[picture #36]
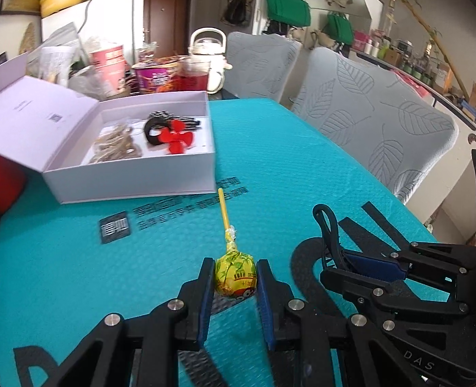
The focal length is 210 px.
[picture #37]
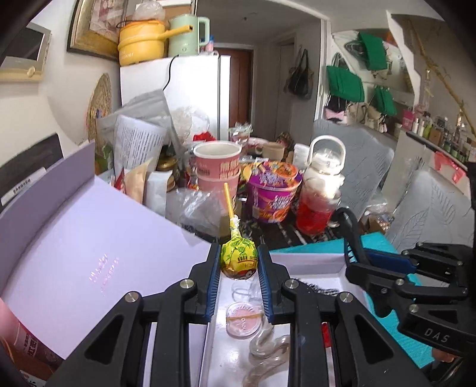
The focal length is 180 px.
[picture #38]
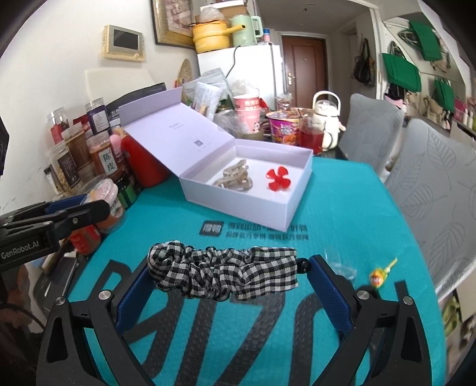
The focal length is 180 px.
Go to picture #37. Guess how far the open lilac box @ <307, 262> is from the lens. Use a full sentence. The open lilac box @ <307, 262> lies at roughly 26.6 cm from the camera.
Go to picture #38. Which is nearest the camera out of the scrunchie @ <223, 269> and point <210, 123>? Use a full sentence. Of the scrunchie @ <223, 269> and point <210, 123>, the lower depth value goes to the scrunchie @ <223, 269>.
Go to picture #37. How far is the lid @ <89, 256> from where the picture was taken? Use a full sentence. From the look of it, the lid @ <89, 256> is 13.7 cm from the camera.
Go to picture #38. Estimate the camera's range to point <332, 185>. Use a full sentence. Point <332, 185> lies at roughly 37.0 cm from the camera.
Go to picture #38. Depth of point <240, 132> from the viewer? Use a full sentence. The distance from the camera to point <240, 132> is 54.0 cm.
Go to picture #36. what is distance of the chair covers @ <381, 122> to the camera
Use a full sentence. The distance from the camera to the chair covers @ <381, 122> is 39.7 cm.
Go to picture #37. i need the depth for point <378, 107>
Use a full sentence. Point <378, 107> sits 147.8 cm from the camera.
